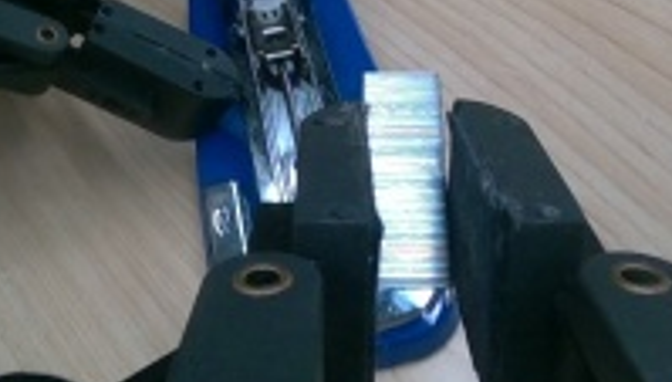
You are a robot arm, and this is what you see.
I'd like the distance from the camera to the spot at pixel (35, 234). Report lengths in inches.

8.0 in

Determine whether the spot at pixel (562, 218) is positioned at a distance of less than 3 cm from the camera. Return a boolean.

false

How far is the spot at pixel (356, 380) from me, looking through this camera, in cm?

7.9 cm

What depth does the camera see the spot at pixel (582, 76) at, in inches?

8.5 in

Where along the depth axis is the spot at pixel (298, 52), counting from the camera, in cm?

18.7 cm

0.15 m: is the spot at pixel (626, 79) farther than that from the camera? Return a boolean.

true

